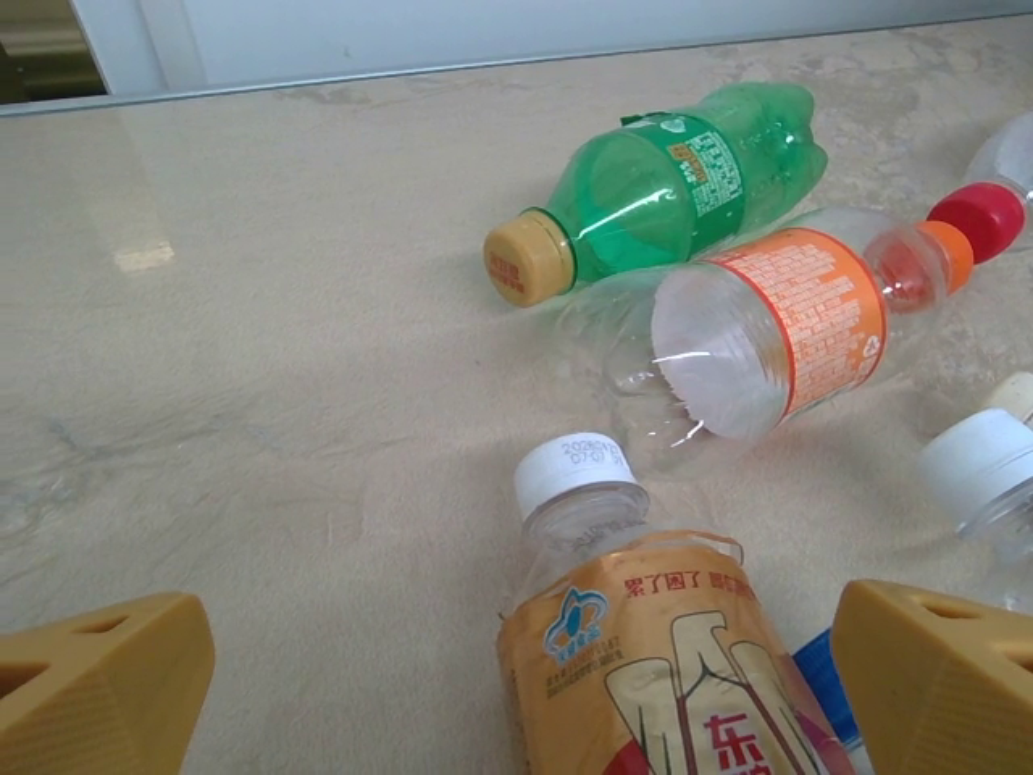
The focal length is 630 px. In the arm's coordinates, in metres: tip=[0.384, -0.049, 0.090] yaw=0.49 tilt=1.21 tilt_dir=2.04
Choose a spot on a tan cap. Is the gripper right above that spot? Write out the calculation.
Tan cap: pixel (530, 259)
Going straight down, the gripper lands at: (505, 695)
Error right in the image ≈ 0.007 m
Error up in the image ≈ 0.134 m
Image right, in the arm's axes = (cos(yaw), sin(yaw)) = (cos(0.49), sin(0.49)) = (0.882, 0.471)
Image up, in the arm's axes = (-sin(yaw), cos(yaw)) = (-0.471, 0.882)
Move = error right × image right + error up × image up = 0.007 × (0.882, 0.471) + 0.134 × (-0.471, 0.882) = (-0.057, 0.121) m
New position = tip + move = (0.384, -0.049) + (-0.057, 0.121) = (0.327, 0.072) m
Length of the move = √((-0.057)² + 0.121²) = 0.134 m
Lined up (within 0.02 m)? 0.134 ≥ 0.02, so no
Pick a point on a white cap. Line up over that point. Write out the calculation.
White cap: pixel (577, 470)
Going straight down, the gripper lands at: (505, 695)
Error right in the image ≈ 0.017 m
Error up in the image ≈ 0.049 m
Image right, in the arm's axes = (cos(yaw), sin(yaw)) = (cos(0.49), sin(0.49)) = (0.882, 0.471)
Image up, in the arm's axes = (-sin(yaw), cos(yaw)) = (-0.471, 0.882)
Move = error right × image right + error up × image up = 0.017 × (0.882, 0.471) + 0.049 × (-0.471, 0.882) = (-0.008, 0.051) m
New position = tip + move = (0.384, -0.049) + (-0.008, 0.051) = (0.376, 0.002) m
Length of the move = √((-0.008)² + 0.051²) = 0.052 m
Lined up before moving (within 0.02 m)? 0.052 ≥ 0.02, so no
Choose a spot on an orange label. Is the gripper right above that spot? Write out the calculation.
Orange label: pixel (830, 320)
Going straight down, the gripper lands at: (505, 695)
Error right in the image ≈ 0.090 m
Error up in the image ≈ 0.094 m
Image right, in the arm's axes = (cos(yaw), sin(yaw)) = (cos(0.49), sin(0.49)) = (0.882, 0.471)
Image up, in the arm's axes = (-sin(yaw), cos(yaw)) = (-0.471, 0.882)
Move = error right × image right + error up × image up = 0.090 × (0.882, 0.471) + 0.094 × (-0.471, 0.882) = (0.035, 0.125) m
New position = tip + move = (0.384, -0.049) + (0.035, 0.125) = (0.419, 0.076) m
Length of the move = √(0.035² + 0.125²) = 0.130 m
Lined up (within 0.02 m)? 0.130 ≥ 0.02, so no
